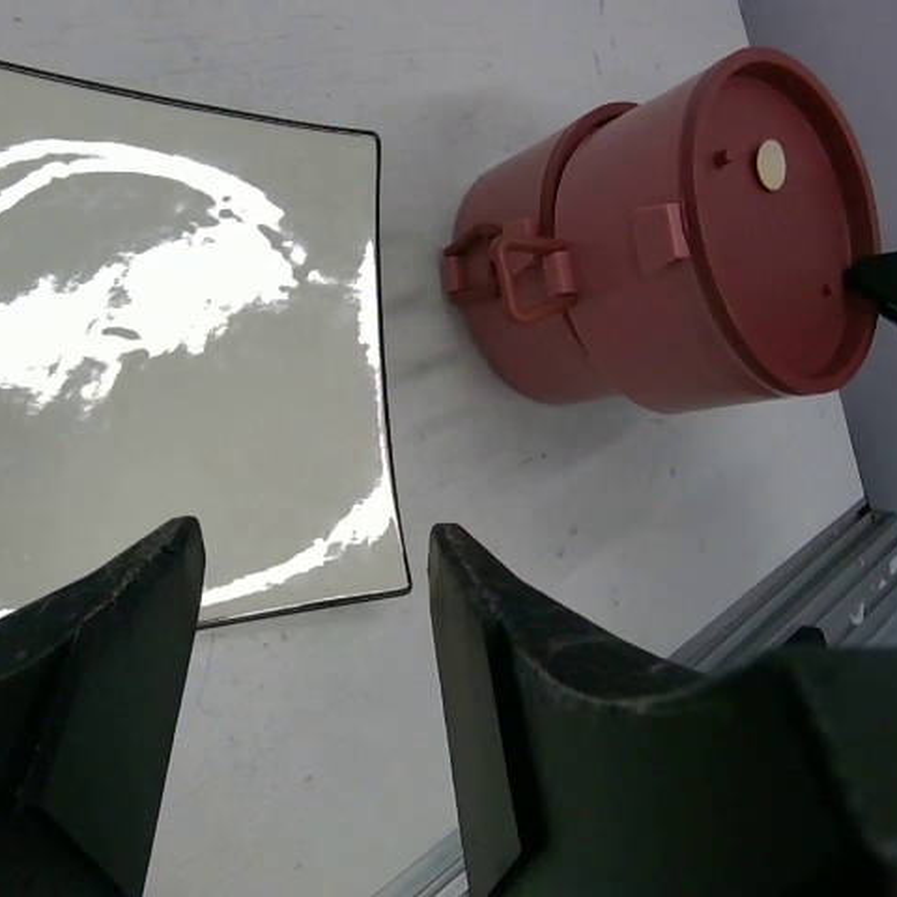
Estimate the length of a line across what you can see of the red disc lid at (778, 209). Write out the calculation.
True size ≈ 14.1 cm
Edge pixels: (749, 49), (813, 392)
Size in the image = √((813 - 749)² + (392 - 49)²) = 349 px
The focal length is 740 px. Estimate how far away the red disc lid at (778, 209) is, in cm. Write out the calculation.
Distance = focal length × true size / size in the image = 740 × 14.1 / 349 = 29.9 cm
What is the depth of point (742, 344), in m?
0.279
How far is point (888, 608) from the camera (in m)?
0.608
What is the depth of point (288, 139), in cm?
32.2
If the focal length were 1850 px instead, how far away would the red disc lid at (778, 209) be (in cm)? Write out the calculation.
Distance = focal length × true size / size in the image = 1850 × 14.1 / 349 = 74.7 cm
